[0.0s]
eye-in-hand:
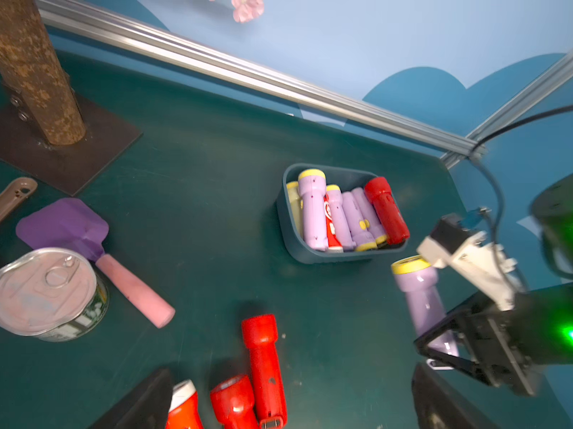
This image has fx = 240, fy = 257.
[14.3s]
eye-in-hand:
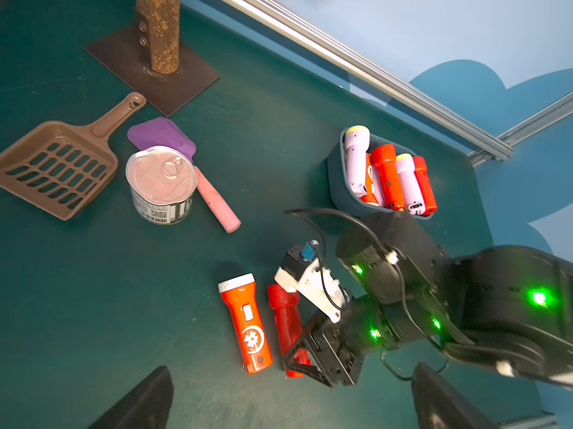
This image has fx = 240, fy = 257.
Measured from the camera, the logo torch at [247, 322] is 30.0 cm away.
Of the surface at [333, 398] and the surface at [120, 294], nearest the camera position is the surface at [120, 294].
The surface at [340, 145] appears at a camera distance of 44.3 cm.
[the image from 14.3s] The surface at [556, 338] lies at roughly 13.5 cm from the camera.
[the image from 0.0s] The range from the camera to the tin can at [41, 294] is 22.1 cm.
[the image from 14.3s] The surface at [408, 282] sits 18.3 cm from the camera.
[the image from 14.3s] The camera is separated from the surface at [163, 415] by 7.8 cm.
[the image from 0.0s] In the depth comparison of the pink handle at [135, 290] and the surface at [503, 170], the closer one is the pink handle at [135, 290].
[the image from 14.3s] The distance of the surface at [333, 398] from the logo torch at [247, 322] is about 18.3 cm.
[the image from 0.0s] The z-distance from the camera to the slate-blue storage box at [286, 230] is 38.6 cm.
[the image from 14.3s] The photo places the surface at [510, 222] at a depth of 70.2 cm.
